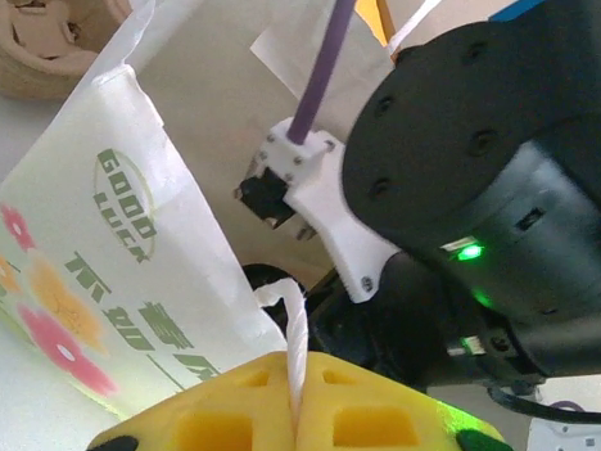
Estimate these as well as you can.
estimated depth of the point at (x=22, y=40) (cm): 33.7
the point at (x=347, y=184) depth (from camera) (cm): 13.2
the point at (x=509, y=270) depth (cm): 11.5
depth of the point at (x=107, y=77) (cm): 13.5
depth to the point at (x=182, y=441) (cm): 6.8
proximity winner the point at (x=308, y=261) vs the point at (x=435, y=337): point at (x=435, y=337)
